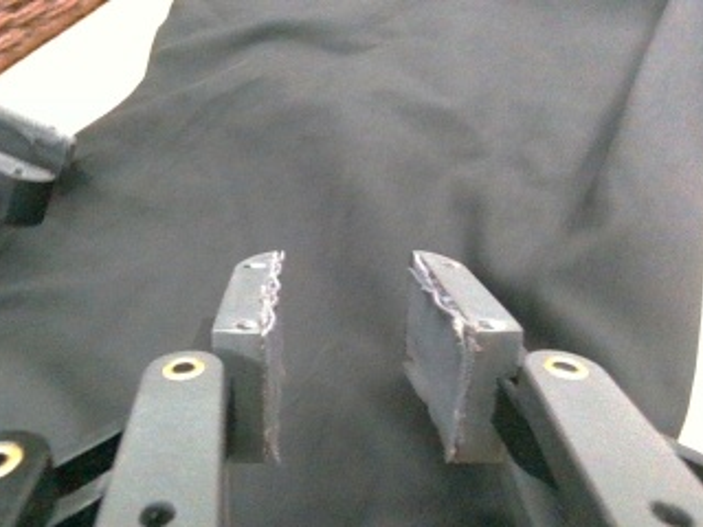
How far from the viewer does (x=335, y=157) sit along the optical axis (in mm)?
213

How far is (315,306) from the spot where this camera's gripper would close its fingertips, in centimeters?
6.3

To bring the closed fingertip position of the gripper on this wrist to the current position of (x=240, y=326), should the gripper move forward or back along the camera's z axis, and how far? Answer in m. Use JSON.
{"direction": "back", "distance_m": 0.039}

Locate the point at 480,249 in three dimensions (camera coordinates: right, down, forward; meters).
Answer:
(0.046, -0.005, 0.177)

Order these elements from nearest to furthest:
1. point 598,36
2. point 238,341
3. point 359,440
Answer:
point 238,341, point 359,440, point 598,36

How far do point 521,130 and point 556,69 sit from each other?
43 mm

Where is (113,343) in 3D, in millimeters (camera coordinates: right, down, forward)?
(-92, 31, 176)

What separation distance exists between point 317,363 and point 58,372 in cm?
10.1

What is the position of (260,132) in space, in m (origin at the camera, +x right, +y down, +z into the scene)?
(-0.045, -0.064, 0.229)

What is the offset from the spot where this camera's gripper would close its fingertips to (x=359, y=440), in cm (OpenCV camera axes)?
(0.4, 4.7, 3.3)

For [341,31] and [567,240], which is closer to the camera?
[567,240]

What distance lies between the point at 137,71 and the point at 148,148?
77mm

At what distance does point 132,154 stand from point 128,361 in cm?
11.5

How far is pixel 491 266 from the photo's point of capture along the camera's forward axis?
172mm

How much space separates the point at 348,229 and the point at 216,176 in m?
0.072

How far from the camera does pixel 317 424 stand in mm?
150

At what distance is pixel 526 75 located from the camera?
225 millimetres

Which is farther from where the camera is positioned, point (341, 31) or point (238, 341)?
point (341, 31)

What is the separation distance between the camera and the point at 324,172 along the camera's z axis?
20.9 centimetres

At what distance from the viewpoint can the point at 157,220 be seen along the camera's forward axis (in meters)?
0.207

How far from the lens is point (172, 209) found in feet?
0.687

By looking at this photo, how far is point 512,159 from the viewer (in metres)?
0.198

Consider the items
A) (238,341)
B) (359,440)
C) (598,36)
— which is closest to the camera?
(238,341)

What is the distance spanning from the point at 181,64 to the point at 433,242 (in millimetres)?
195

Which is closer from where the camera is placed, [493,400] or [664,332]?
[493,400]

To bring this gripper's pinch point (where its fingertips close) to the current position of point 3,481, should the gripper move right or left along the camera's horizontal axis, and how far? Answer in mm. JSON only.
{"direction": "left", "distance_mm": 36}

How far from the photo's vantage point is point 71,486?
0.059 metres
